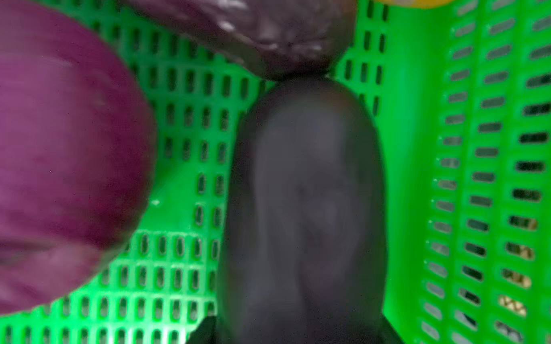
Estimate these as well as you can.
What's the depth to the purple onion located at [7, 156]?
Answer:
~2.2 inches
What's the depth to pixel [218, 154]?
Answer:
~4.3 inches
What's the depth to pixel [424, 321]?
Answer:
~4.7 inches
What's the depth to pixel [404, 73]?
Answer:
~4.5 inches
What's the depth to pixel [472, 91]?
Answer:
~4.0 inches
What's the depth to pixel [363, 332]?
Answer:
~2.4 inches
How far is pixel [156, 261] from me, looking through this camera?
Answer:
~4.4 inches
